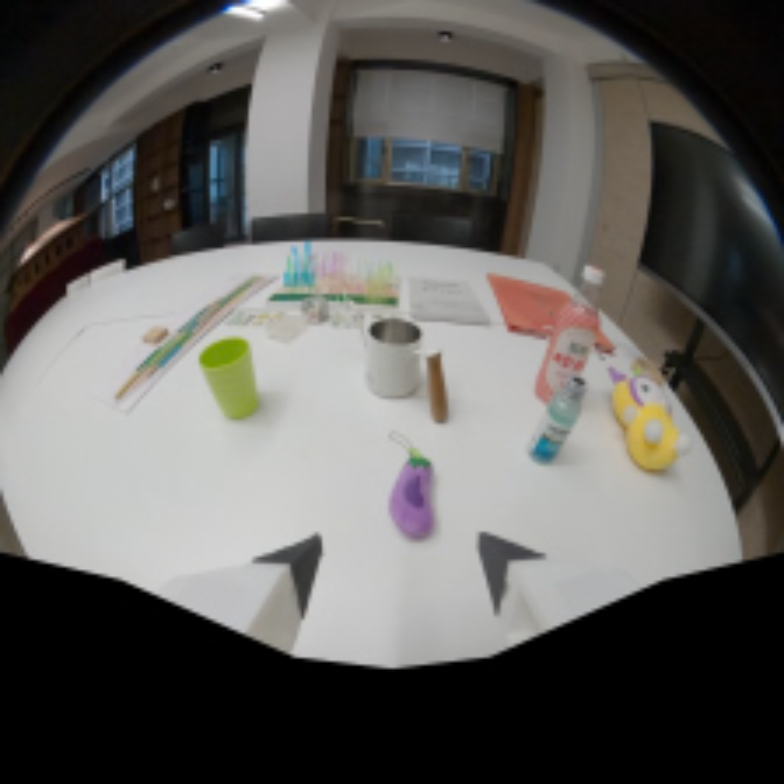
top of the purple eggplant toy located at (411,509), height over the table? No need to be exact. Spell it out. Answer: three centimetres
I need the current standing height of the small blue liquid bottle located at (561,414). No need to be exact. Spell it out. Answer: twelve centimetres
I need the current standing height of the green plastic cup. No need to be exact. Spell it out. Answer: nine centimetres
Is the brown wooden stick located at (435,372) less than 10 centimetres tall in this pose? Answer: yes
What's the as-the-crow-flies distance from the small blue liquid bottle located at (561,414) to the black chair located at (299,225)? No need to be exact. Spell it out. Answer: one hundred fifty-six centimetres
